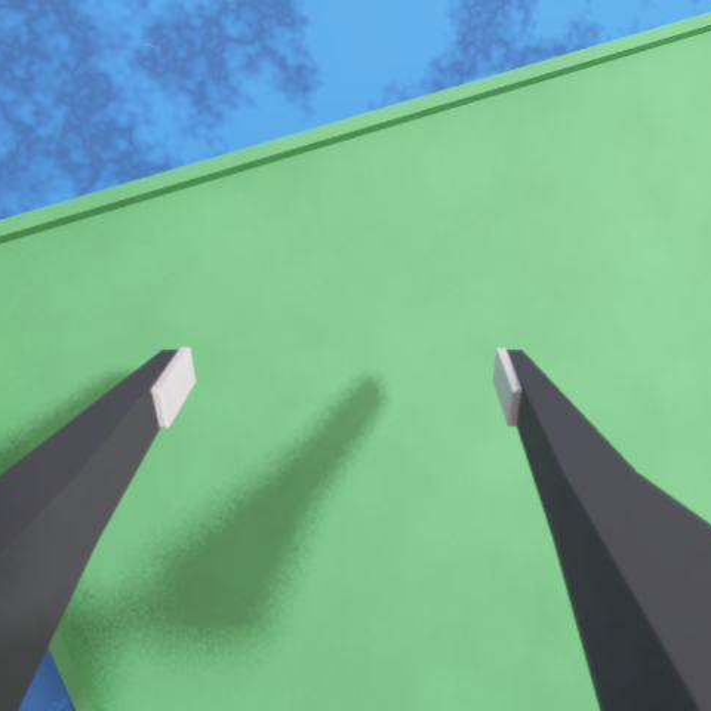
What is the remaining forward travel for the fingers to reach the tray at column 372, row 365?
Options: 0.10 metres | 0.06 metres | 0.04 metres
0.04 metres
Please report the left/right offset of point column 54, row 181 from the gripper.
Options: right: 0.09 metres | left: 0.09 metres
left: 0.09 metres
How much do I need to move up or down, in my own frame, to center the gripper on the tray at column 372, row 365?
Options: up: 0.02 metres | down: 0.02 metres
down: 0.02 metres
